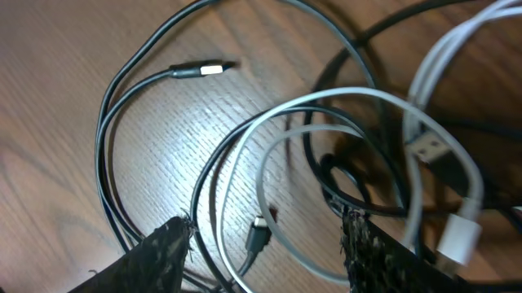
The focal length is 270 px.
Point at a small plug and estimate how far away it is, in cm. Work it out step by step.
Position in the image: (192, 69)
Endpoints: (171, 71), (232, 66)
Apparent size = √((232 − 171)² + (71 − 66)²) = 61 px
Physical size ≈ 3.7 cm
Depth = focal length × physical size / apparent size = 270 × 3.7 / 61 = 16.4 cm
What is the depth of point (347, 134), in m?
0.143
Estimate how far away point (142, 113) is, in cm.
18.6
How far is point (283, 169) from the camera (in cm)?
16.0
